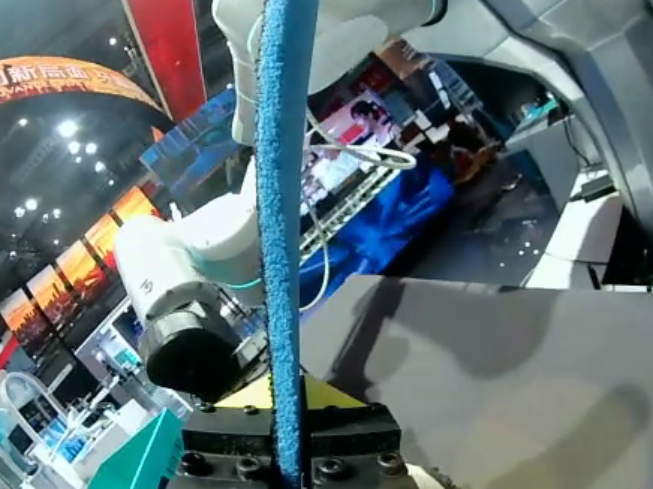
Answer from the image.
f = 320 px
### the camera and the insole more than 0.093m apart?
no

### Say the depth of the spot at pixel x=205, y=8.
The spot at pixel x=205, y=8 sits about 3.80m away.

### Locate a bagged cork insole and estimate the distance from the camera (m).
I can't tell, because I don't see any bagged cork insole.

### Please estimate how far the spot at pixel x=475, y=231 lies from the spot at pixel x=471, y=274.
Best guess: 0.58m.

